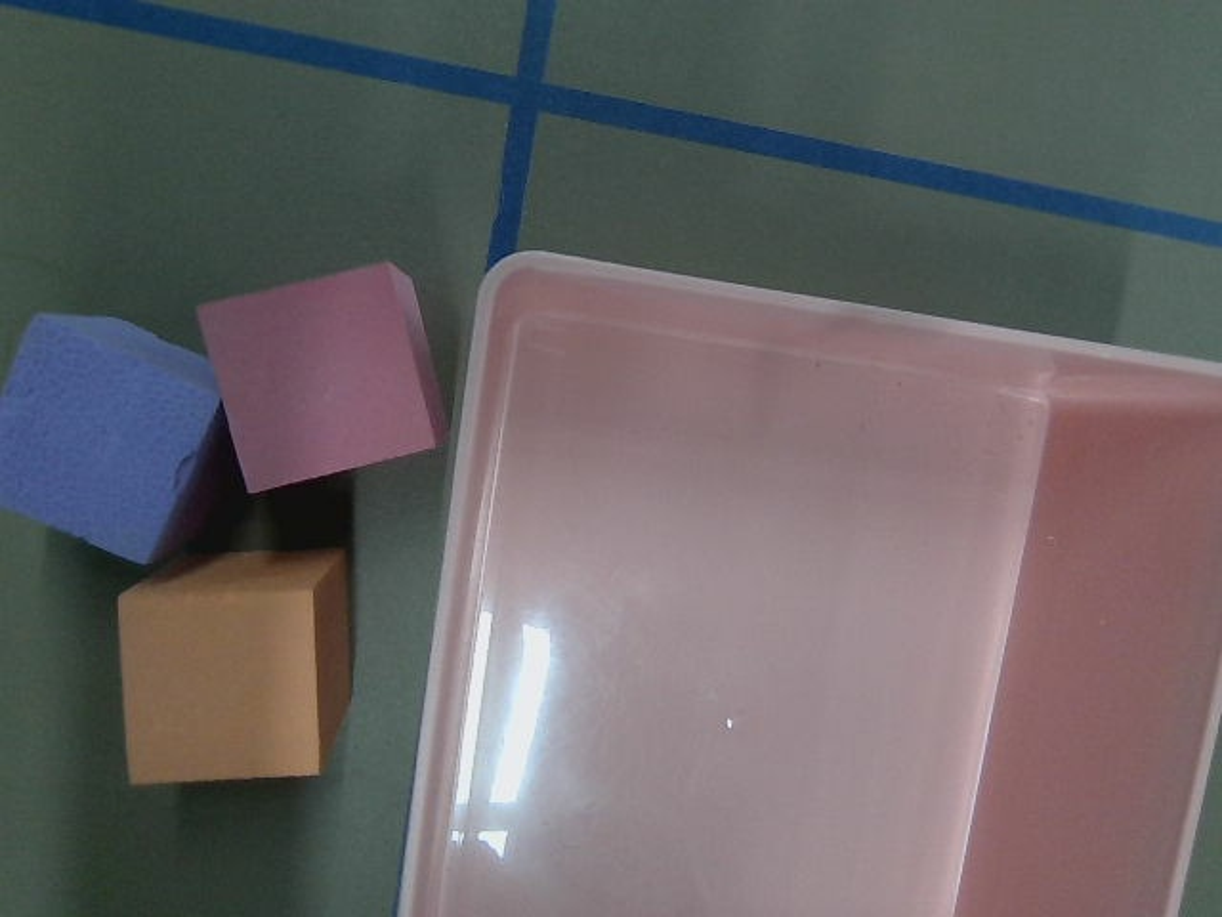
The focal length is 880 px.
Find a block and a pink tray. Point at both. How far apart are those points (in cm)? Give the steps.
Block: pixel (235, 658), depth ≈ 28.0 cm
Pink tray: pixel (829, 616), depth ≈ 36.1 cm
Difference in the image plane ≈ 20.9 cm
Depth difference = 36.1 - 28.0 = 8.1 cm
Straight-line distance = √(difference in the image plane² + depth difference²) = √(20.9² + 8.1²) = 22.4 cm
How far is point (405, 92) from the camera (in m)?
0.321
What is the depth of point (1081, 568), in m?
0.335
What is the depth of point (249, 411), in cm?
27.3
